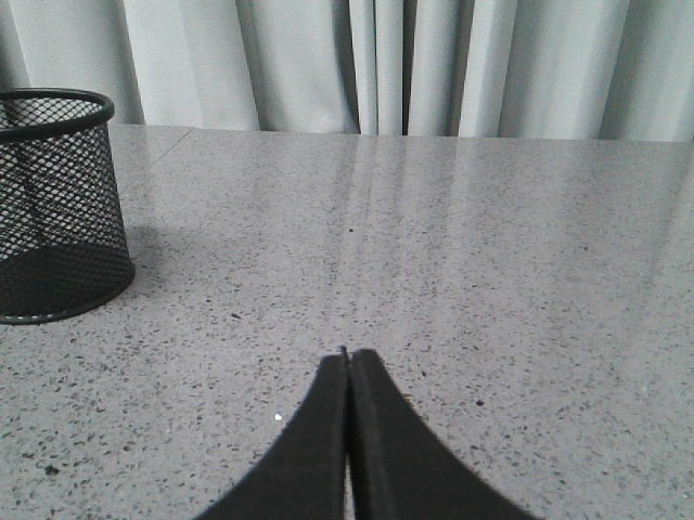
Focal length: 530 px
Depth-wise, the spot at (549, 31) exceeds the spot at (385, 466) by 498 millimeters.
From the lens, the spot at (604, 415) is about 216 millimeters away.
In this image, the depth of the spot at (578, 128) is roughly 592 millimeters.
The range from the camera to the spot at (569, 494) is 182 millimeters.
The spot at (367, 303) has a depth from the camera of 284 millimeters.
